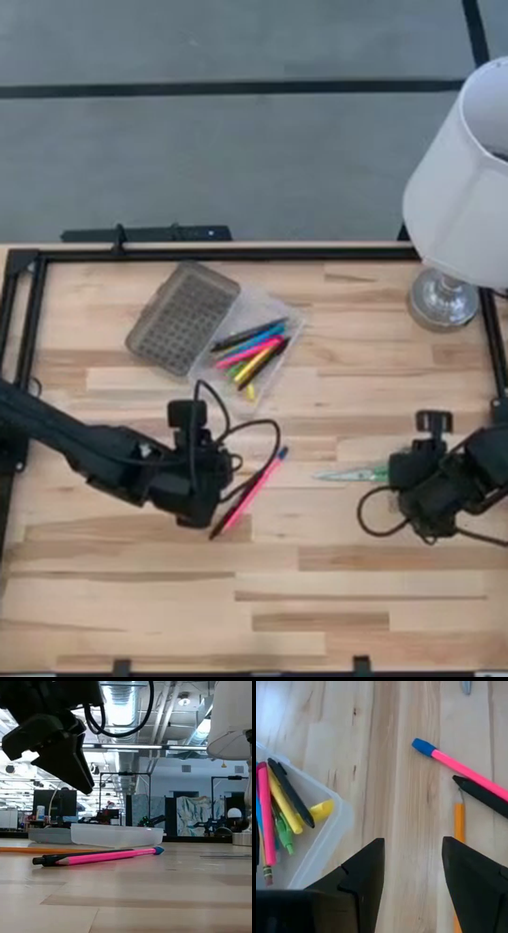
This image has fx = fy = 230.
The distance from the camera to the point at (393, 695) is 24.9 cm.
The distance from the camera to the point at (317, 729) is 29.5 cm.
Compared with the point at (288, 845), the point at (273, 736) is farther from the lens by 10.0 cm.
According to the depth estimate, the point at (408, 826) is 20.6 cm from the camera.
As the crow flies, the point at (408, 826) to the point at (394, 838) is 1.7 cm.
